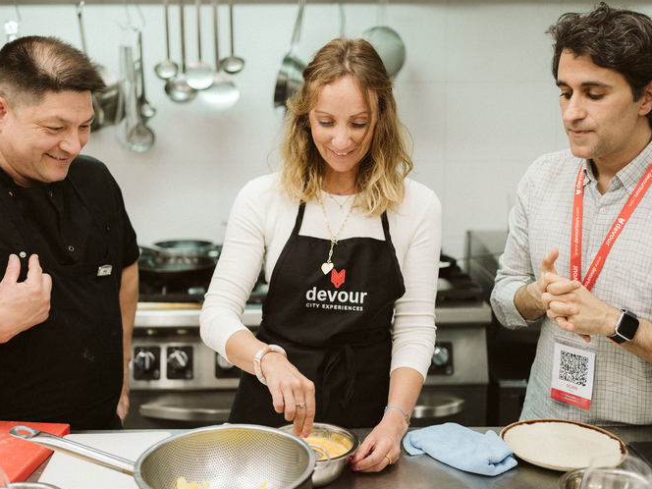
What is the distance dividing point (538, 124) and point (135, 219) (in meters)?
1.81

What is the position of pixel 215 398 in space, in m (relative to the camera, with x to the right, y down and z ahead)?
(-0.40, 0.55, 2.32)

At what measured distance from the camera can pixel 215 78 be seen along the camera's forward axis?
2.67 m

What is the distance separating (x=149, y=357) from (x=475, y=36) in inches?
73.5

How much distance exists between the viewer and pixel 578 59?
4.72ft

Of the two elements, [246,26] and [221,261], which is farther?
[246,26]

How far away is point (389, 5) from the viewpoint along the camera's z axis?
2.72m

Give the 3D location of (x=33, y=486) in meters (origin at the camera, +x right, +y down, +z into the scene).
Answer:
(-0.47, 0.39, 1.03)

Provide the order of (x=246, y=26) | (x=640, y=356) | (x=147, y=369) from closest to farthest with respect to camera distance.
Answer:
(x=640, y=356), (x=147, y=369), (x=246, y=26)

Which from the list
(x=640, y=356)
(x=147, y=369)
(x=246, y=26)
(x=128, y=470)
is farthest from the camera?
(x=246, y=26)

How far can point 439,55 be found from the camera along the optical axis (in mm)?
2768

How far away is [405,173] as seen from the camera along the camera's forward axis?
160 cm

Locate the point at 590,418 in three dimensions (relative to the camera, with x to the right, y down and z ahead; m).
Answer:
(0.63, 0.41, 1.53)

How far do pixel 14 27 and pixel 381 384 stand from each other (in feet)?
6.37

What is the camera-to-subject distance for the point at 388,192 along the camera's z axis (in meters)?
1.57

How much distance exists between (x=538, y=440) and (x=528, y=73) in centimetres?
193

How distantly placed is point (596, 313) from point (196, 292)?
1.46 meters

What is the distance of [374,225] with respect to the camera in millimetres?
1608

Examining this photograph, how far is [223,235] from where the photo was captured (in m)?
2.83

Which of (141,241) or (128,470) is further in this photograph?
(141,241)

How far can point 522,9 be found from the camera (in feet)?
8.98

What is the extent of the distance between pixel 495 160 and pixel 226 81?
3.98 ft

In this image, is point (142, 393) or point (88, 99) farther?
point (142, 393)
